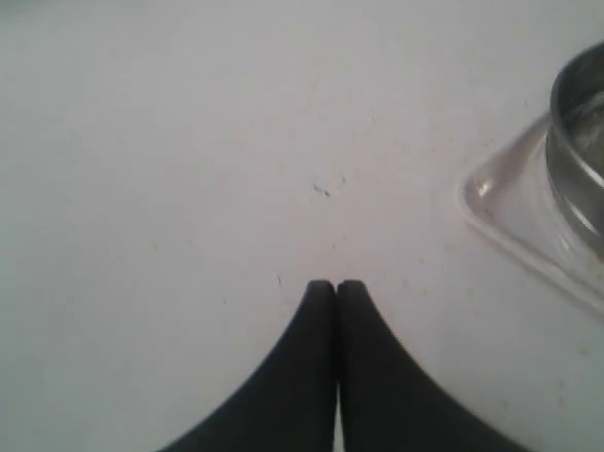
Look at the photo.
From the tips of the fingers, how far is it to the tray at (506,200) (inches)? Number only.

8.8

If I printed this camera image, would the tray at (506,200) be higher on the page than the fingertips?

yes

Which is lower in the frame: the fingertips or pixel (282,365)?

pixel (282,365)

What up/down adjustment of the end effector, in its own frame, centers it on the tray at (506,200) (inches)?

down by 1.9

